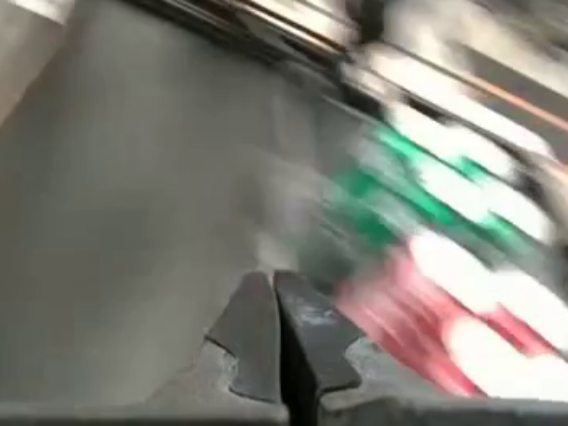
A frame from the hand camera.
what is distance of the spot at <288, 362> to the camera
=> Looking through the camera, the spot at <288, 362> is about 80mm away.
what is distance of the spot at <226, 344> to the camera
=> Looking through the camera, the spot at <226, 344> is about 71mm away.
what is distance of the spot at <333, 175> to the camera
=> Looking through the camera, the spot at <333, 175> is about 623mm away.
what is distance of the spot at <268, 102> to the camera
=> Looking through the camera, the spot at <268, 102> is about 654mm away.
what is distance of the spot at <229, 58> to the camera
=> Looking through the camera, the spot at <229, 58> is about 675mm away.
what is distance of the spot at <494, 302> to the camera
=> Looking through the camera, the spot at <494, 302> is about 406mm away.
